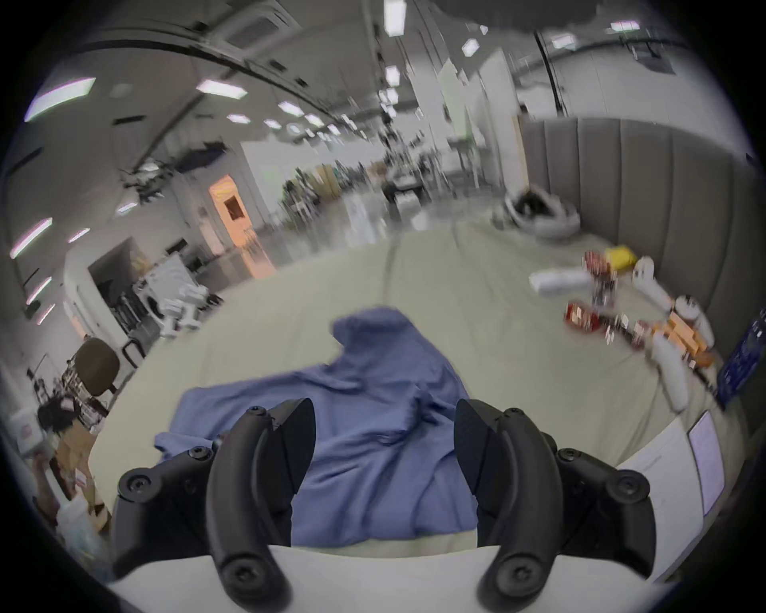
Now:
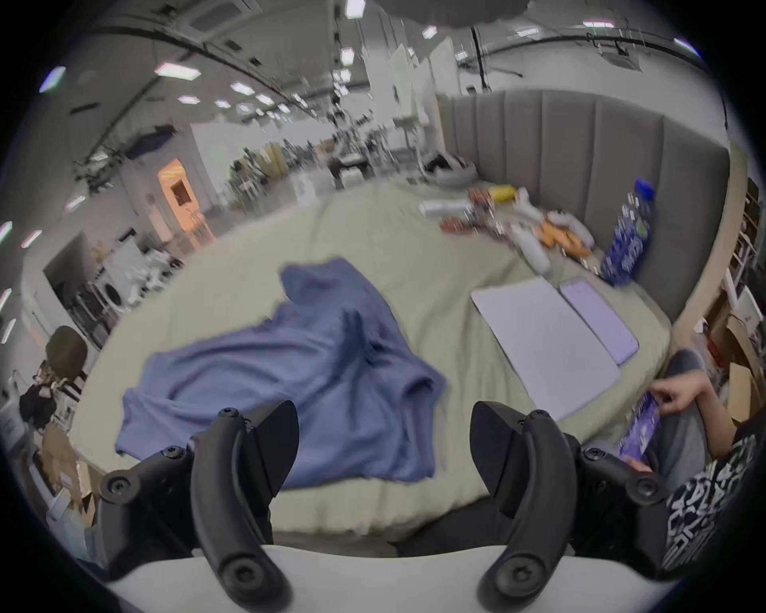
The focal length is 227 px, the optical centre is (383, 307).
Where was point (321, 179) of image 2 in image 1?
[374, 202]
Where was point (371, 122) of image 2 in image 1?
[424, 144]
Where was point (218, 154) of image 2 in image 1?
[270, 174]
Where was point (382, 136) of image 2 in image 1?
[435, 158]
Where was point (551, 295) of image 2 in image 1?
out of view
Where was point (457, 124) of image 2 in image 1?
[549, 153]
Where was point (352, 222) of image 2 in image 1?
[438, 291]
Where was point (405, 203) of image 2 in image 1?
[503, 264]
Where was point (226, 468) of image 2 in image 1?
on the gripper
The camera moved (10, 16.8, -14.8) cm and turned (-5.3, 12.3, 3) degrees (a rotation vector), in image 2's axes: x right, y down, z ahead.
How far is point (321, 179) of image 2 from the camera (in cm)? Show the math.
In image 1: (374, 202)
Lens distortion: too large to triangulate
Depth by eye ≈ 410.1 cm
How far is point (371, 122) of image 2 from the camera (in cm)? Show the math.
In image 1: (424, 144)
Lens distortion: too large to triangulate
Depth by eye ≈ 326.3 cm
